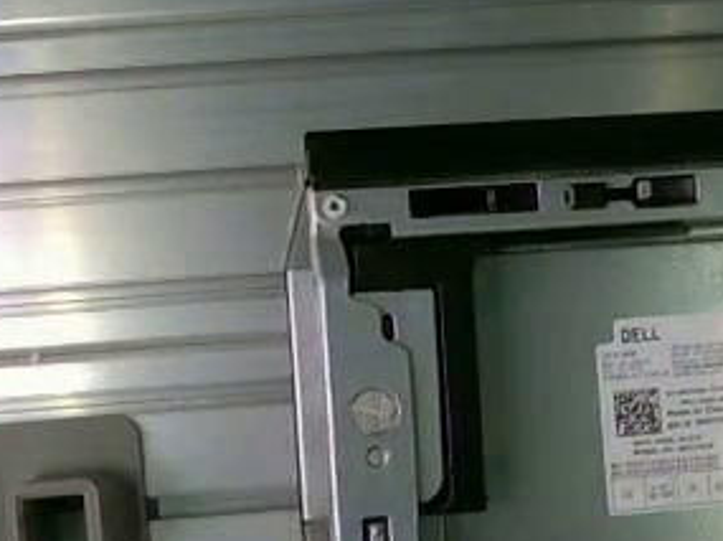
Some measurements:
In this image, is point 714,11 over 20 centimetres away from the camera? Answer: yes
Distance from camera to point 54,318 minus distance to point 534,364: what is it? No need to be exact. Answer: ~15 centimetres
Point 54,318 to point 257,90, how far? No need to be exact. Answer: ~11 centimetres
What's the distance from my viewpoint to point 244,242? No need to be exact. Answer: ~37 centimetres
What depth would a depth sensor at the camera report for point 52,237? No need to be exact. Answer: ~37 centimetres
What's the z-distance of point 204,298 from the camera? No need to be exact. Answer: ~37 centimetres
